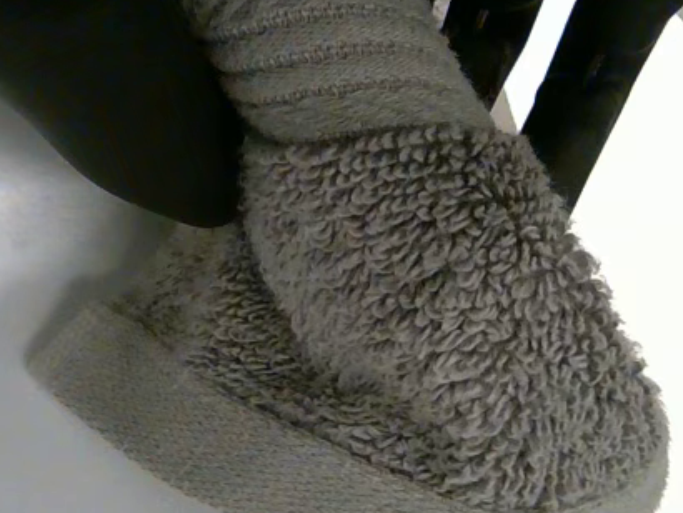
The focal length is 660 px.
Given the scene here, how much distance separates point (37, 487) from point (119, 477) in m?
0.01

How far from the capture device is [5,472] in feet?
0.36

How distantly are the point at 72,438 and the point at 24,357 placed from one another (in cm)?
1.8

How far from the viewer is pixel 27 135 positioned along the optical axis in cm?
14.7

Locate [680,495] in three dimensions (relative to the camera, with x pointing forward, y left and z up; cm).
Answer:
(20.3, -10.4, -7.3)

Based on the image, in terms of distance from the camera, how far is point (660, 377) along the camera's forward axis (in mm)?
233

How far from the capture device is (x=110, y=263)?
140 mm

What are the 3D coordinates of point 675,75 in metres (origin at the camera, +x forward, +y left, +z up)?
(0.455, -0.227, 0.123)

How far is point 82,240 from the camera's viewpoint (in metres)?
0.14

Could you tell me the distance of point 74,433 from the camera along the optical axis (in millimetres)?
118

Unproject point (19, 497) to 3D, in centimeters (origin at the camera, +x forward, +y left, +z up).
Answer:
(10.8, 5.5, -4.1)

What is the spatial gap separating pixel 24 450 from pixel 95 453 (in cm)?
1.2

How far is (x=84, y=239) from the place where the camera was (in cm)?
14.1

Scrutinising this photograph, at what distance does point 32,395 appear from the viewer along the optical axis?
0.387ft

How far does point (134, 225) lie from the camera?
148mm
